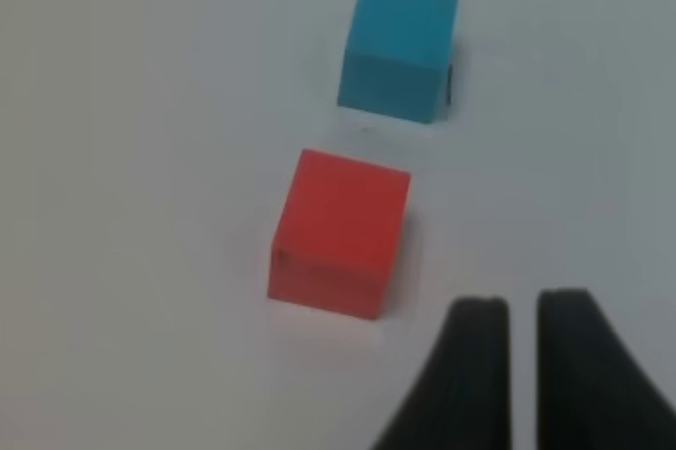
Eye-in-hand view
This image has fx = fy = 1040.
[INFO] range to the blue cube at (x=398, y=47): 41 cm
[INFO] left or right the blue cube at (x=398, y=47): left
